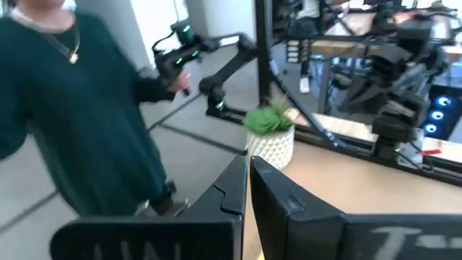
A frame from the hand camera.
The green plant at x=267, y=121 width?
Somewhere near 0.11 m.
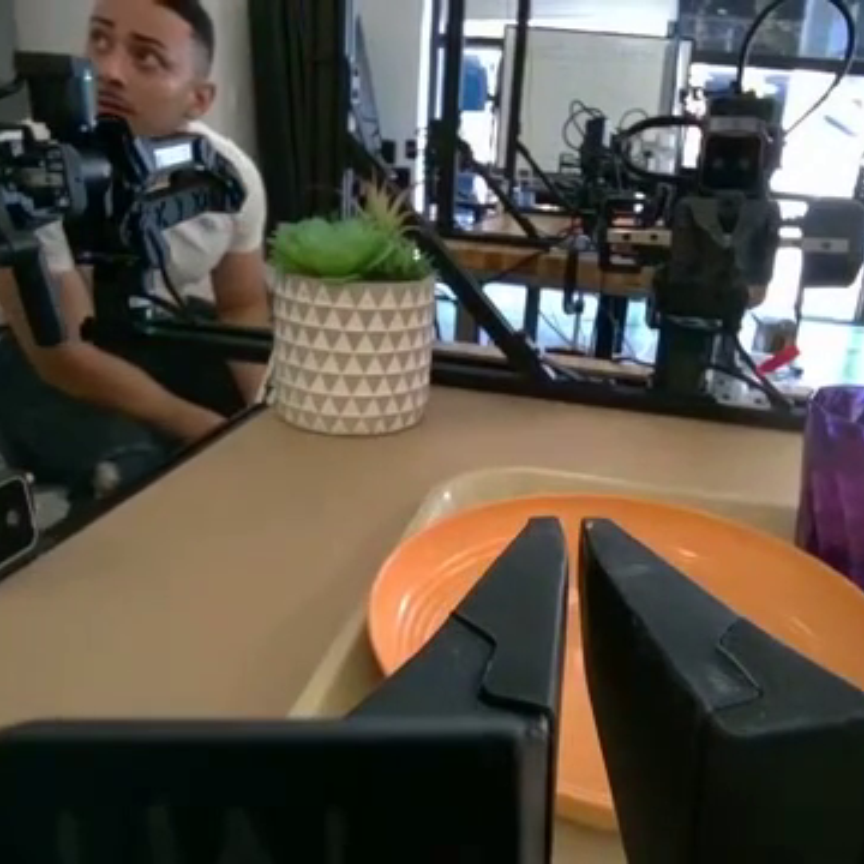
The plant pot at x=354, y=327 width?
Somewhere near 0.13 m.
